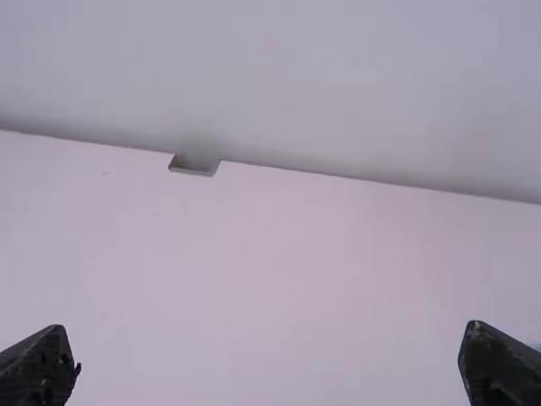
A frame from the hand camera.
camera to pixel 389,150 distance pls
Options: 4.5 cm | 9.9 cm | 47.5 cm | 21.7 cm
47.5 cm
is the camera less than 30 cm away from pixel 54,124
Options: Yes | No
No
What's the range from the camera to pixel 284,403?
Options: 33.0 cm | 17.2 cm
33.0 cm
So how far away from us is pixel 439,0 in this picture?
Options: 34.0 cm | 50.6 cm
34.0 cm
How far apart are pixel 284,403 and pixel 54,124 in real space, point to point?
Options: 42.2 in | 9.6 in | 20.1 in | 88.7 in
20.1 in
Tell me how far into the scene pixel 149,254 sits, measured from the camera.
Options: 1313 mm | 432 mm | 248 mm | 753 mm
432 mm
